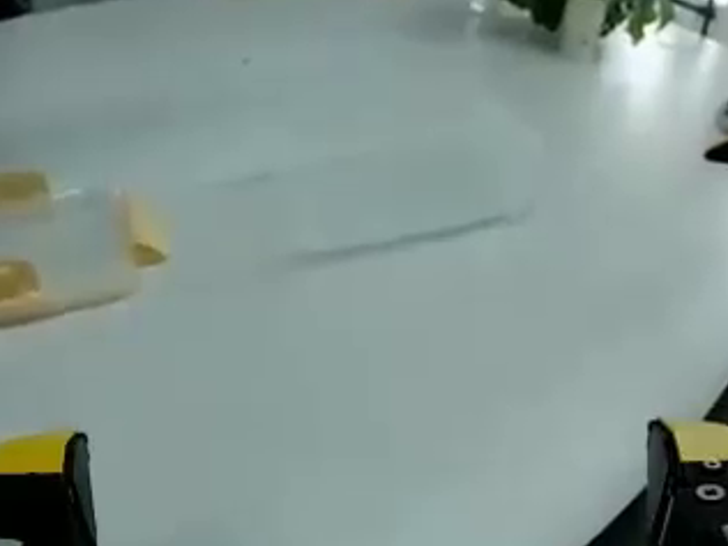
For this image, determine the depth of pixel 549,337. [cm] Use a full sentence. Looking through the camera, pixel 549,337 is about 25.3 cm away.
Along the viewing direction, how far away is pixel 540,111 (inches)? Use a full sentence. Pixel 540,111 lies at roughly 19.9 in from the camera.
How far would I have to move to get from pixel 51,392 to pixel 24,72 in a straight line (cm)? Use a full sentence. Between pixel 51,392 and pixel 24,72, the distance is 55.5 cm.
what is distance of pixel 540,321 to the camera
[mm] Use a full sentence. The estimated depth of pixel 540,321 from the camera is 262 mm.
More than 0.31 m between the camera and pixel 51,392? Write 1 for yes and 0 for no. 0
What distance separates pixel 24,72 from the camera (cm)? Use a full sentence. The distance from the camera to pixel 24,72 is 51.2 cm.
